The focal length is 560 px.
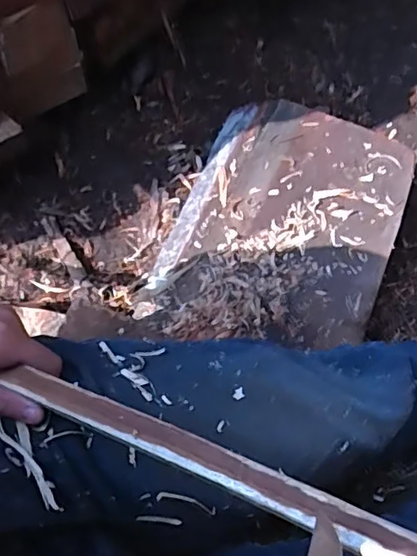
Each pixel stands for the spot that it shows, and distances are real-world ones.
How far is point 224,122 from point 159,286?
1.079 feet

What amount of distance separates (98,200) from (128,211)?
0.053 m

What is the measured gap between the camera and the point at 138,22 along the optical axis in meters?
0.918

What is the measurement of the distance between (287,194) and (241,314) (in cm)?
20.5

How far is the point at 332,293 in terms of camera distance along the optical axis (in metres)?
0.794

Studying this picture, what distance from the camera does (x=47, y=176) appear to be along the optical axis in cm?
94.7

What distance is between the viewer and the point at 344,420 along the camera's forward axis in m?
0.471

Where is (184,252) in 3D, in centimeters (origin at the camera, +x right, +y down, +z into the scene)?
(-3.3, -3.6, 83.2)

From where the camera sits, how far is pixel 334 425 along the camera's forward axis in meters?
0.466

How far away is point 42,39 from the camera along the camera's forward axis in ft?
2.509

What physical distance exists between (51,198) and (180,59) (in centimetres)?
33.1

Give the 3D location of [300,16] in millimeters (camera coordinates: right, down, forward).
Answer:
(177, -491, 1084)

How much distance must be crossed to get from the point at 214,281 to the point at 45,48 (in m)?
0.377

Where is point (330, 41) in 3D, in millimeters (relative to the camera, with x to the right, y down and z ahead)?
(230, -435, 1052)

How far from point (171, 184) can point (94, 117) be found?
0.558ft

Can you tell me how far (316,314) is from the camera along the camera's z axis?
0.781 meters

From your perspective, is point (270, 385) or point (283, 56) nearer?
point (270, 385)

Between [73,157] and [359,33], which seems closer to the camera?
[73,157]

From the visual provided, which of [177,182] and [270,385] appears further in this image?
[177,182]

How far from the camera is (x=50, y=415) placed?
0.383 meters

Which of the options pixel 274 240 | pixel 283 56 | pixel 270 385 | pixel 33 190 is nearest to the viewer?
pixel 270 385

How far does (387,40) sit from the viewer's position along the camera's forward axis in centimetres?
107.1

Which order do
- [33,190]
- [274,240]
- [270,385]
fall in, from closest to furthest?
[270,385] < [274,240] < [33,190]
